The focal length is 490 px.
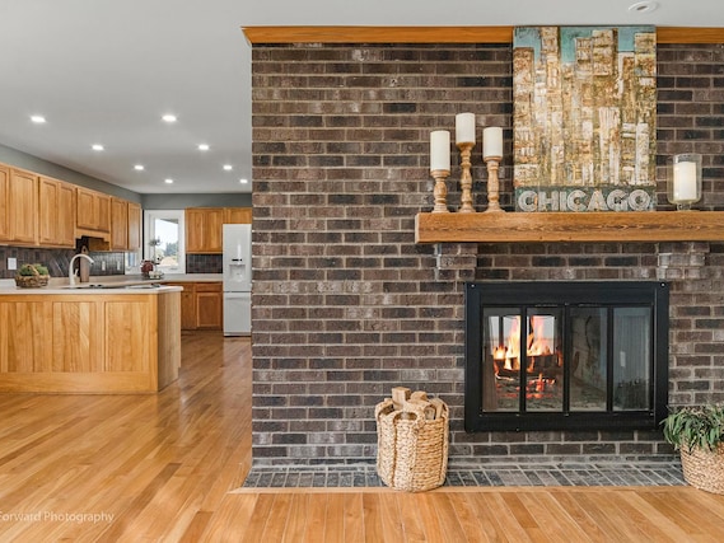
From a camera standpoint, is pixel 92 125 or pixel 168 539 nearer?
pixel 168 539

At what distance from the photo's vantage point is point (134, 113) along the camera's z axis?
410 cm

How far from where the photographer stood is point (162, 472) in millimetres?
2543

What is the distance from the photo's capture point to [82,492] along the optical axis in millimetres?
2310

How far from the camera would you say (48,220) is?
5.27m

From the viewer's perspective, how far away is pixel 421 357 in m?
2.65

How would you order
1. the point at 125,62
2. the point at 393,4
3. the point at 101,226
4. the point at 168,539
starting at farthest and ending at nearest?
the point at 101,226 > the point at 125,62 > the point at 393,4 > the point at 168,539

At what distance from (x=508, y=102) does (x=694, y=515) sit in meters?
2.11

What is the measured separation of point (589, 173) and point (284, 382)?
195cm

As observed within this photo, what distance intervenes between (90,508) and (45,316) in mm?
2530

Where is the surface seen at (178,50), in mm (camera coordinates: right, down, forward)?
(-1077, -1301, 2890)

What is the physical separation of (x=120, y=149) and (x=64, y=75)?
2.11m

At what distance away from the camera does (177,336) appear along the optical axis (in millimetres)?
4748

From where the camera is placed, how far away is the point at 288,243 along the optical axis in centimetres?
263

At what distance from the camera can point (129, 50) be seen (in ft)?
9.47

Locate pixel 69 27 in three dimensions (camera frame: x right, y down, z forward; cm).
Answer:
(-156, -130, 261)

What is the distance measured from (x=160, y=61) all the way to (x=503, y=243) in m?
2.35

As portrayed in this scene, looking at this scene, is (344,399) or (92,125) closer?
(344,399)

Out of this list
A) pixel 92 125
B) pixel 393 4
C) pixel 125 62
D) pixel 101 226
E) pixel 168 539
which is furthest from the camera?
pixel 101 226

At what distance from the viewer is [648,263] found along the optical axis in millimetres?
2669

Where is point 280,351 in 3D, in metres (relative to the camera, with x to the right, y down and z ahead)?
(-0.44, 0.43, 2.64)

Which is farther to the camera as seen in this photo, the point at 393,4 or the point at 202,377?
the point at 202,377

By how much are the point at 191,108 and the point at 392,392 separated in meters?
2.86
